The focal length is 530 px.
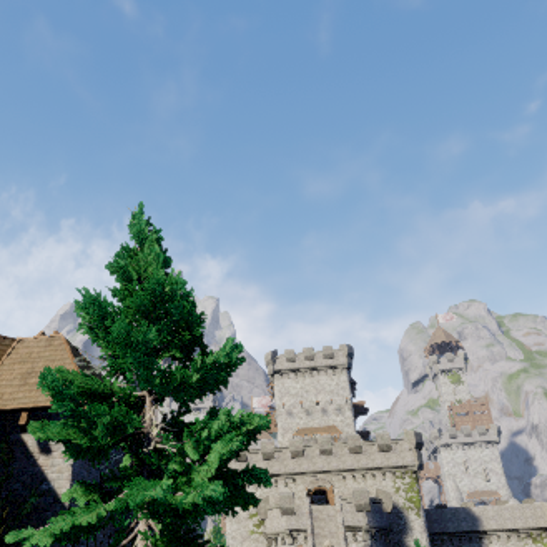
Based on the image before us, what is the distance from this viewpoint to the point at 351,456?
176 ft

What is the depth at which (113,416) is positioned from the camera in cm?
815

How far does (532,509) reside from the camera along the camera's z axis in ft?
187

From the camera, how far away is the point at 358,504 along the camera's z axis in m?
47.2

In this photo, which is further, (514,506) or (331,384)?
(331,384)

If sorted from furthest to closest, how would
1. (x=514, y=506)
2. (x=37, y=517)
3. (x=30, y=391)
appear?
(x=514, y=506) → (x=30, y=391) → (x=37, y=517)

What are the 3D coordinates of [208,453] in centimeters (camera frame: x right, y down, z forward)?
(-101, 283, 791)

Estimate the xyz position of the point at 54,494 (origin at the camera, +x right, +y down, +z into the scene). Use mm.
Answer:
(-5610, 5683, 12568)

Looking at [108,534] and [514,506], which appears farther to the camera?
[514,506]

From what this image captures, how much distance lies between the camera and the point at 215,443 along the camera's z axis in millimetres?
7836

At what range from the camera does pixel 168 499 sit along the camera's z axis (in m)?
7.04

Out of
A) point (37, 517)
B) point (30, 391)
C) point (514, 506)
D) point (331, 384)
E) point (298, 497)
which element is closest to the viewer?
point (37, 517)

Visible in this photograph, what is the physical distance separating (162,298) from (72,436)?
108 inches

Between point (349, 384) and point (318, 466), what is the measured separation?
1795 centimetres

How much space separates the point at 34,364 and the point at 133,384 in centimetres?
893

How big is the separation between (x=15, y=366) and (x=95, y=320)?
26.4 ft

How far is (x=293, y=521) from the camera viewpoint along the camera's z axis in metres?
47.3

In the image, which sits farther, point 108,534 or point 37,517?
point 108,534

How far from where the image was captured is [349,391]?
68952mm

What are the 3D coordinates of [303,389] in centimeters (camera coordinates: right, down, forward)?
(386, 1587, 6943)

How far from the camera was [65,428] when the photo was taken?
804 centimetres

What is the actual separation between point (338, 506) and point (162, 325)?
44.9 m

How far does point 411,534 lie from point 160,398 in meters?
49.4
